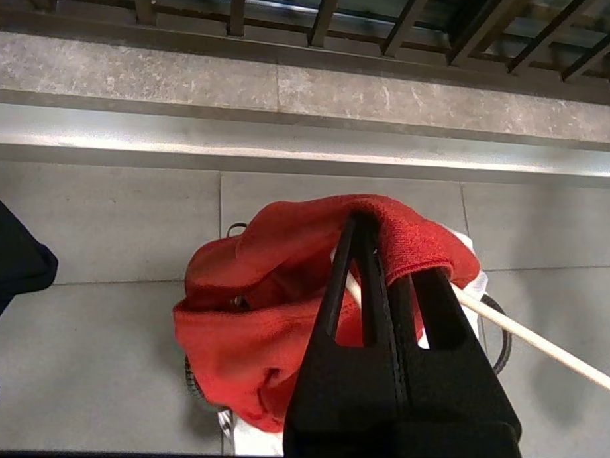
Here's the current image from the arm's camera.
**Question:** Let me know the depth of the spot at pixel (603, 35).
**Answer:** 75.7 cm

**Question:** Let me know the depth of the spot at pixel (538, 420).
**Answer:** 97.0 cm

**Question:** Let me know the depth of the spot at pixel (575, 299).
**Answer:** 109.5 cm

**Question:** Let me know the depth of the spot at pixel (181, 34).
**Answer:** 66.8 cm

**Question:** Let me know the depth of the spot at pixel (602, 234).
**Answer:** 117.9 cm

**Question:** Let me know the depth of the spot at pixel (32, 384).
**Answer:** 80.6 cm

